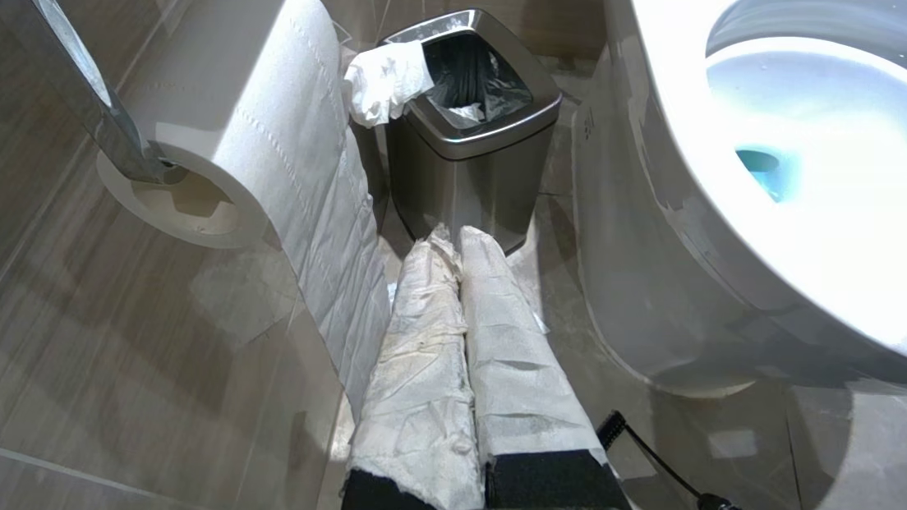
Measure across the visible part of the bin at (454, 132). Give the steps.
Actual size: about 21.8 cm
Edges: (386, 136), (552, 127)
Size in pixels = sqrt((552 - 386)^2 + (136 - 127)^2) = 166 px
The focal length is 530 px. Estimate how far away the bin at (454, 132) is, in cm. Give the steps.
Distance from the camera = focal length * actual size / size in pixels = 530 * 21.8 / 166 = 69.6 cm
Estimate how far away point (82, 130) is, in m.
0.24
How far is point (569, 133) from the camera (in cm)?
102.5
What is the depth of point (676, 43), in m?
0.49
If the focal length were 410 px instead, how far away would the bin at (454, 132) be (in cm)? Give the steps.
Distance from the camera = focal length * actual size / size in pixels = 410 * 21.8 / 166 = 53.8 cm
